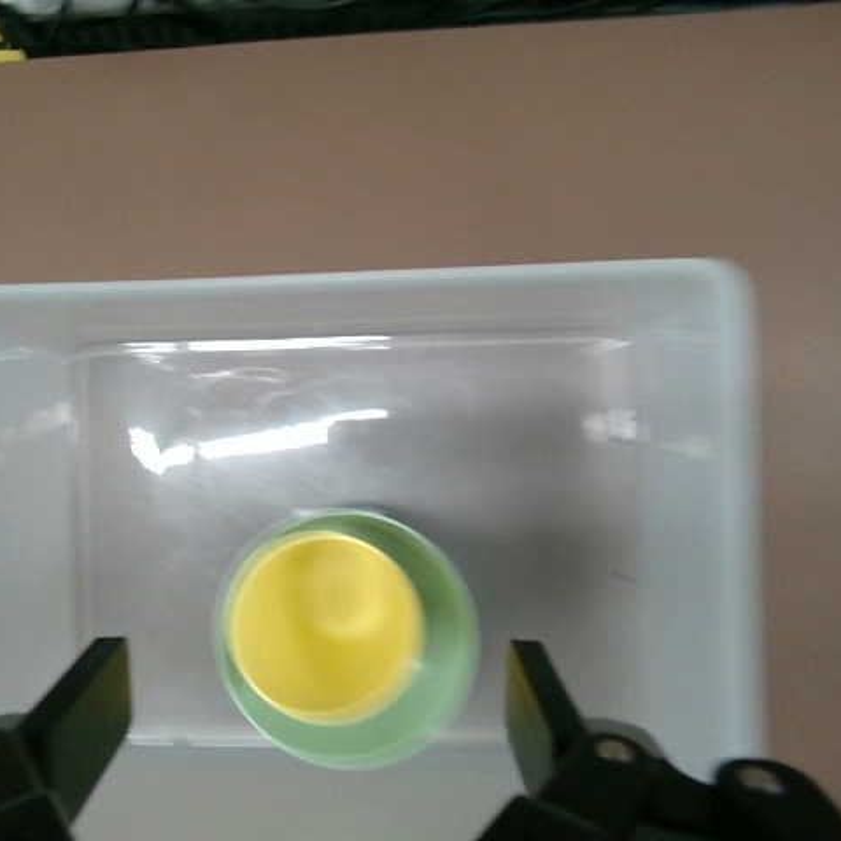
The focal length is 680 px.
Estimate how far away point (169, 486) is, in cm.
37.0
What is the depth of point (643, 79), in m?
0.357
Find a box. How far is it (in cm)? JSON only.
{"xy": [6, 528], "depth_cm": 32.0}
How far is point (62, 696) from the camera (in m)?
0.125
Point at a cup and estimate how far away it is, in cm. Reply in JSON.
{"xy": [325, 624], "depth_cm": 29.6}
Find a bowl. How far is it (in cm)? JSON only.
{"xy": [445, 673], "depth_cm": 30.1}
